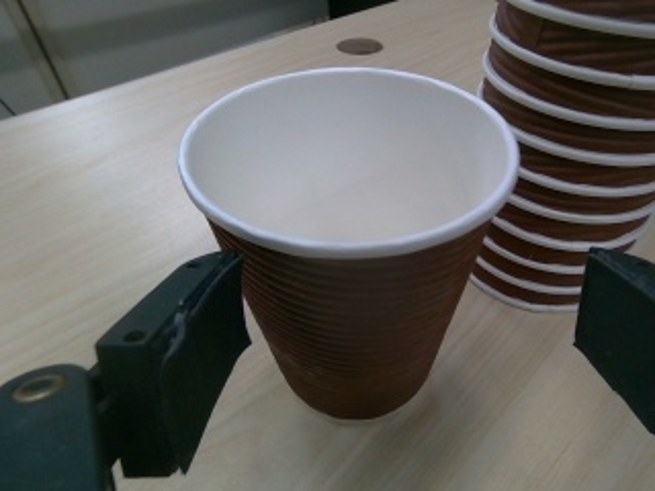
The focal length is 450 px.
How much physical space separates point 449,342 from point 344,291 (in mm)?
115

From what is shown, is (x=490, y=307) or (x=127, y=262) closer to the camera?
(x=490, y=307)

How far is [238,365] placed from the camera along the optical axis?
0.651 feet

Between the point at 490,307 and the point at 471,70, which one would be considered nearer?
the point at 490,307

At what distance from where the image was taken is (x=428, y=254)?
0.309 ft

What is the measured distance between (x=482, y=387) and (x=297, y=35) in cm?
43.8

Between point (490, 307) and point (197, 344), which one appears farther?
point (490, 307)

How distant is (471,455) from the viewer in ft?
0.53

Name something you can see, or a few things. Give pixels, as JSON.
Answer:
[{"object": "cup", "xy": [351, 240]}]

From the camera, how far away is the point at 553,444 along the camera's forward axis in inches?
6.35

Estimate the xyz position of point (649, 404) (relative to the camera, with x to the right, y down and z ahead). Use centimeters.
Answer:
(5.3, 2.6, 6.7)

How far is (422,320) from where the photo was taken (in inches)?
4.64

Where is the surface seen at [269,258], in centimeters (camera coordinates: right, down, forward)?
(-1.1, 0.3, 8.8)

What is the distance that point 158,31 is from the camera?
4.435ft

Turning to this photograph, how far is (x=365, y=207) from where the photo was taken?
0.17 m

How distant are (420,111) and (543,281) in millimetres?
103

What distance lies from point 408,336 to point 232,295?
5.6cm

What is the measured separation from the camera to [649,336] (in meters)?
0.07
